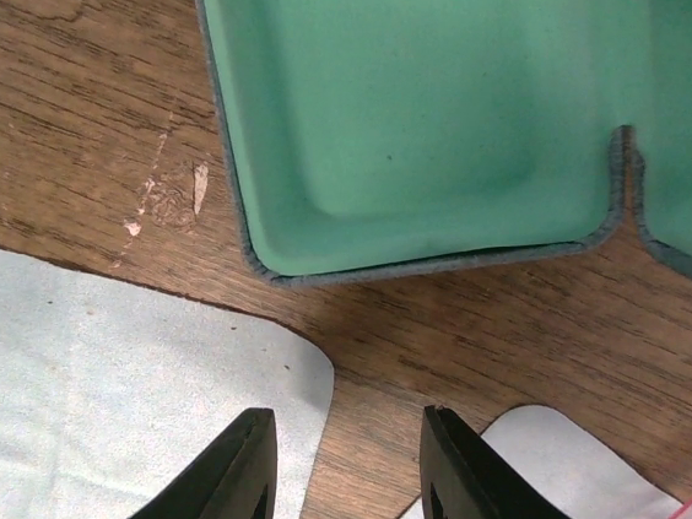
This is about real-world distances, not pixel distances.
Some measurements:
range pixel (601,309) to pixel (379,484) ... 2.5 inches
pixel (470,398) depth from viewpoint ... 4.3 inches
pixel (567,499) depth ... 4.4 inches
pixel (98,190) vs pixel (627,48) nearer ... Pixel (627,48)
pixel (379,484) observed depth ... 4.5 inches
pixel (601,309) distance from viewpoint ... 4.0 inches
